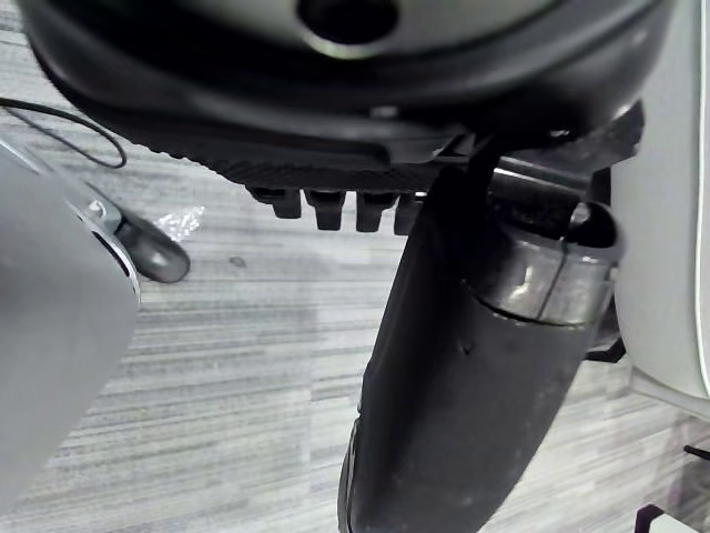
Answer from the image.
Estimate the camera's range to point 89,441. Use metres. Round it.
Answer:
around 0.52 metres
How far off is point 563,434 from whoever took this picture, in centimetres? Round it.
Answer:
around 129 centimetres
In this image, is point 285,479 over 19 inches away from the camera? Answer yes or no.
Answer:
yes
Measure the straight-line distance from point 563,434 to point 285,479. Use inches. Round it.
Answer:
around 45 inches
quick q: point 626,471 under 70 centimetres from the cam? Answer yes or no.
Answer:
no
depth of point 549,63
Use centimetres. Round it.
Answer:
around 4 centimetres
